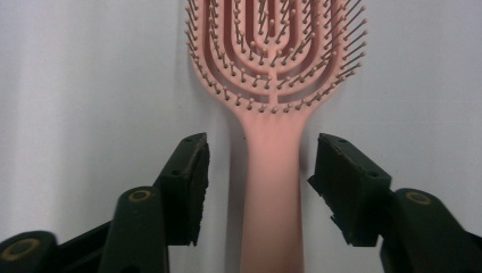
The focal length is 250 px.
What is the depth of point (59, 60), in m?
0.12
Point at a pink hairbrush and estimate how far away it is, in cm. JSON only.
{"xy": [275, 51], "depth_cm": 9.1}
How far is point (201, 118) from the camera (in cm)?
12.0
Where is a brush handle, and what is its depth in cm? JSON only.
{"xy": [272, 249], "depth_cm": 8.0}
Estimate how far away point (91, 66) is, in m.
0.12
